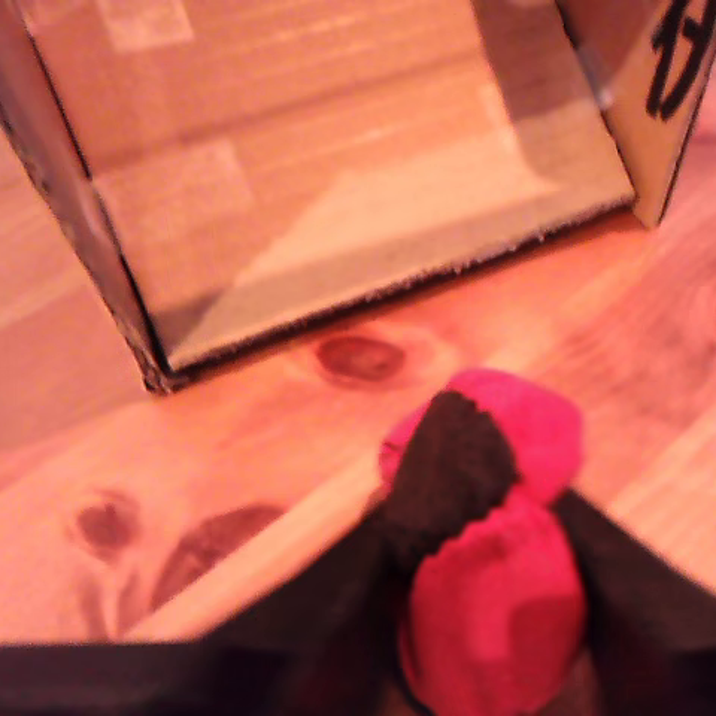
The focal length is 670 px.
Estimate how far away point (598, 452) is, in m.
0.161
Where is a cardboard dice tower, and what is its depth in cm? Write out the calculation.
Location: (252, 170)
Edges: (44, 196), (667, 196)
Size in the image = 667 - 44 = 623 px
Physical size ~ 15.4 cm
Depth = focal length * physical size / size in the image = 670 * 15.4 / 623 = 16.6 cm
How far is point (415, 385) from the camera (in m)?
0.171
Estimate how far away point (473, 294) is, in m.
0.189
